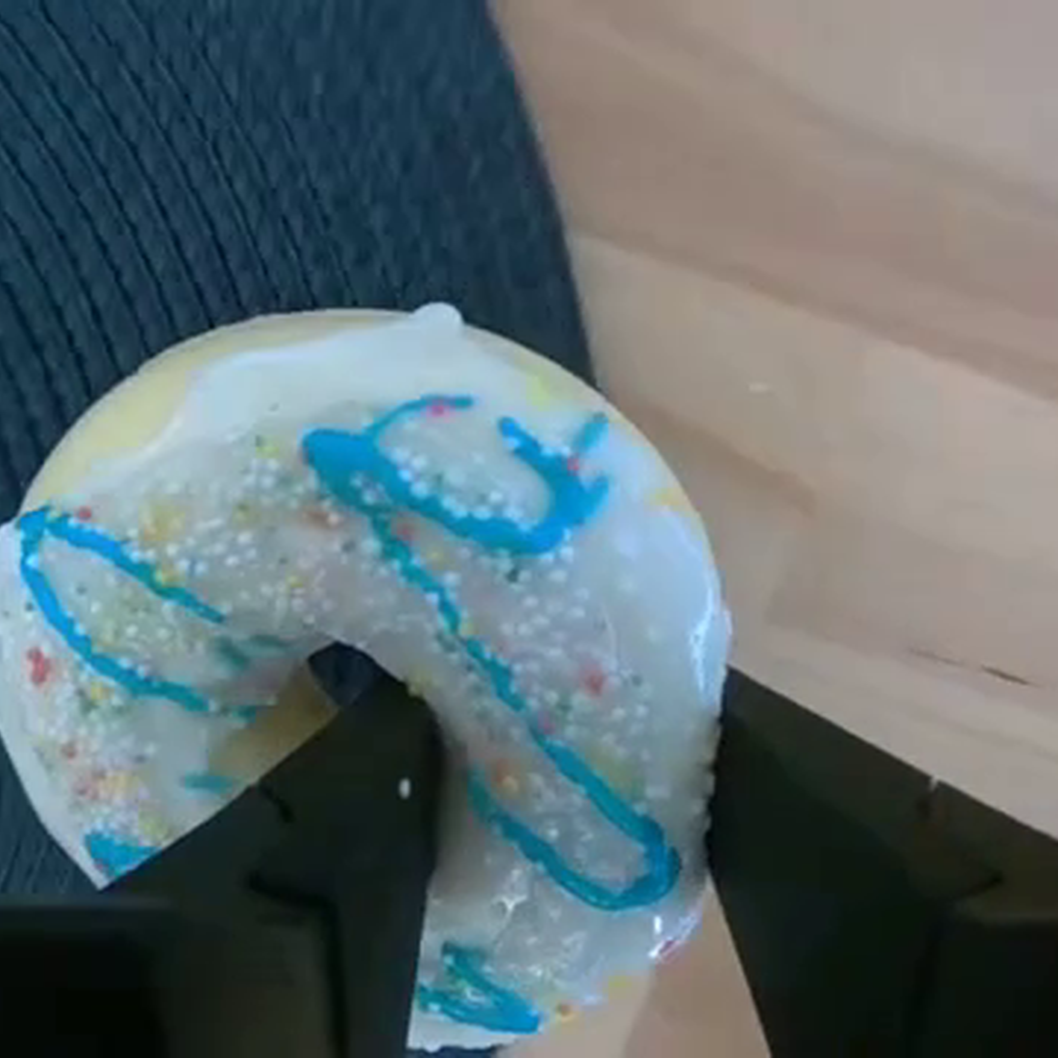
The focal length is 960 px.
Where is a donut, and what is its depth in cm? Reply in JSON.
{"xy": [354, 480], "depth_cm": 8.4}
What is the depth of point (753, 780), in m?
0.084
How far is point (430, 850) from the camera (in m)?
0.093
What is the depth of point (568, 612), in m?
0.086
